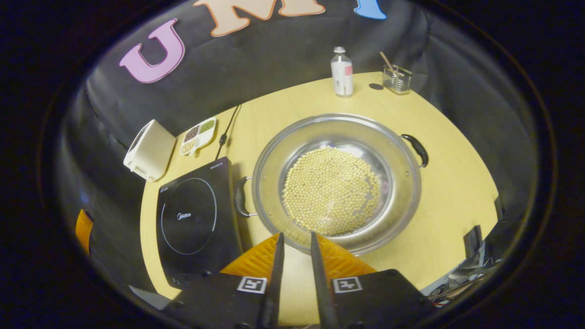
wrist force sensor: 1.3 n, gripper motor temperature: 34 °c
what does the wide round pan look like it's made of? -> it looks like it's made of shiny metal, probably stainless steel.
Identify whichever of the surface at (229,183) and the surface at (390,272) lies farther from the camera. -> surface at (229,183)
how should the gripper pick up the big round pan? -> by its side handles, keeping it level
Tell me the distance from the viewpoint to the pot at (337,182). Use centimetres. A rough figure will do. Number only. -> 30
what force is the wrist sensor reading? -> the wrist force sensor is reading 1.3 n.
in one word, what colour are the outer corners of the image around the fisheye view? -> black
